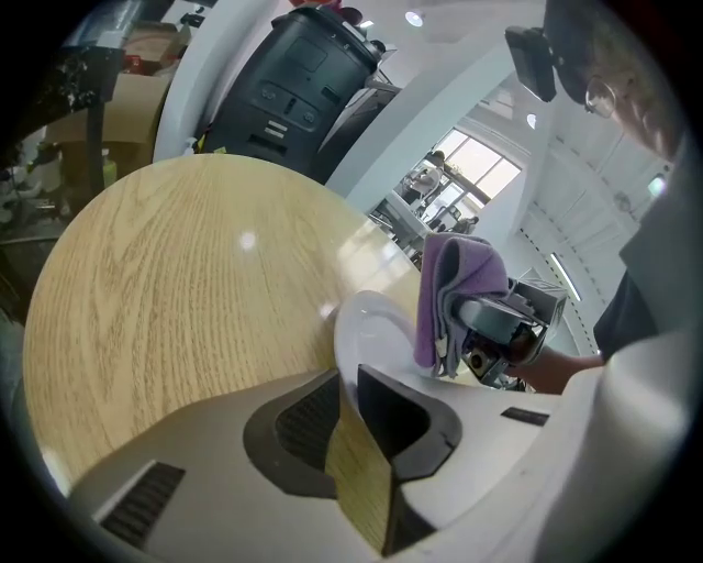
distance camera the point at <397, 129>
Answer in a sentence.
Judging by eye, the point at <397, 129> is 541 mm from the camera.
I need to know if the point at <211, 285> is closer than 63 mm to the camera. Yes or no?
No
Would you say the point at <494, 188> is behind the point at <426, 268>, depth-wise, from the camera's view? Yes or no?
Yes
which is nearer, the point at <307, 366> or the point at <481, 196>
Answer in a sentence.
Depth-wise, of the point at <307, 366> and the point at <481, 196>, the nearer is the point at <307, 366>.
